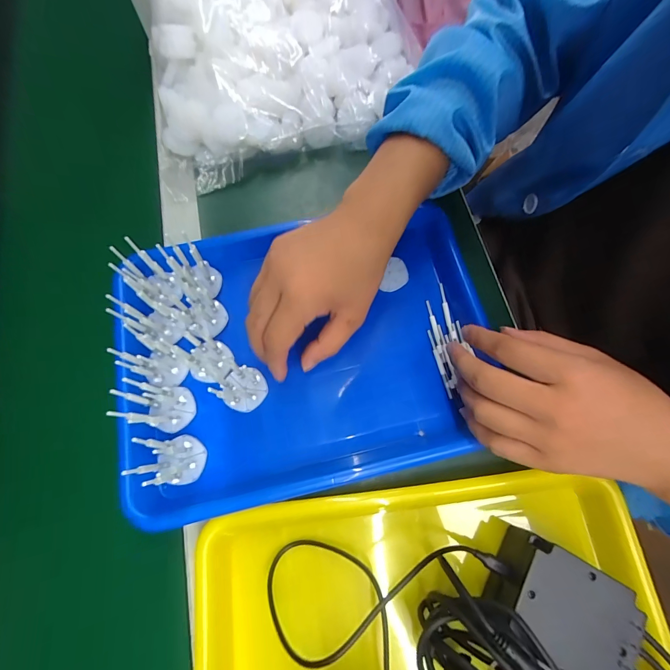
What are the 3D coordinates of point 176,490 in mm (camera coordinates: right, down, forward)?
(-130, 127, 282)

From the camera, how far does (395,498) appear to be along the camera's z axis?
0.272m

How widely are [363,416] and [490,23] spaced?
0.333 metres

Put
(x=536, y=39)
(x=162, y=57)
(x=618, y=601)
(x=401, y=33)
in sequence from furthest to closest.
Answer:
(x=401, y=33) → (x=162, y=57) → (x=536, y=39) → (x=618, y=601)

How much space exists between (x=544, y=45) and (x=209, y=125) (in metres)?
0.320

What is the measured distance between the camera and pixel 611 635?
0.745 feet

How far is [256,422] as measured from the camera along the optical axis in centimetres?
31.9

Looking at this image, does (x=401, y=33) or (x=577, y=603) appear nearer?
(x=577, y=603)

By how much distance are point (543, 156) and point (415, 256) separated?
5.72 inches

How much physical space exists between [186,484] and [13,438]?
560 mm

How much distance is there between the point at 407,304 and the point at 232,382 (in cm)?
18.4

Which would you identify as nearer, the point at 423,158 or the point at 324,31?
the point at 423,158

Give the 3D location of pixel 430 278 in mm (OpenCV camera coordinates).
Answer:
(98, -58, 351)

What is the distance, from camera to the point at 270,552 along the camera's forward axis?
279mm

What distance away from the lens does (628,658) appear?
222 mm

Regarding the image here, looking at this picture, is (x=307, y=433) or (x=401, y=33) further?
(x=401, y=33)

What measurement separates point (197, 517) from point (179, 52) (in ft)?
1.531

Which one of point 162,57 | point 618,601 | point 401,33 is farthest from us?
point 401,33

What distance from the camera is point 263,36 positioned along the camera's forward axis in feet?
1.178

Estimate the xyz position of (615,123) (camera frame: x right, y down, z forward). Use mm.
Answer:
(205, -154, 251)

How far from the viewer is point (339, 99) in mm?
396

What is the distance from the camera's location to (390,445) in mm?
306

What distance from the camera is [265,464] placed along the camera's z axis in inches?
11.77
